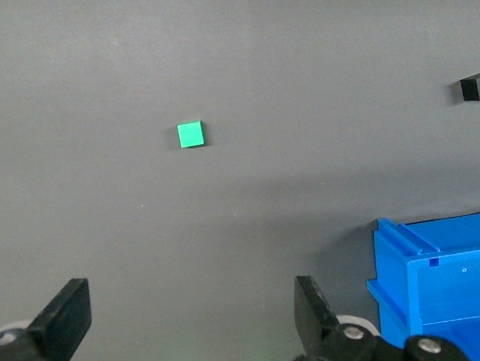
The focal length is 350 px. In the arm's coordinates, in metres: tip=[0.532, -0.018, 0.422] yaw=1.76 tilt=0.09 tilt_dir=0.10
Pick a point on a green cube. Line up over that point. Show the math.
Green cube: pixel (191, 137)
Going straight down, the gripper lands at: (211, 160)
Error right in the picture: about -0.029 m
Error up in the picture: about 0.042 m
Picture right, in the arm's axes = (cos(yaw), sin(yaw)) = (cos(1.76), sin(1.76)) = (-0.188, 0.982)
Picture up, in the arm's axes = (-sin(yaw), cos(yaw)) = (-0.982, -0.188)
Move = error right * picture right + error up * picture up = -0.029 * (-0.188, 0.982) + 0.042 * (-0.982, -0.188) = (-0.036, -0.036) m
Goal = tip + move = (0.532, -0.018) + (-0.036, -0.036) = (0.496, -0.054) m
Distance to move = sqrt((-0.036)^2 + (-0.036)^2) = 0.051 m
Lined up before the move (within 0.02 m)? 0.051 >= 0.02, so no
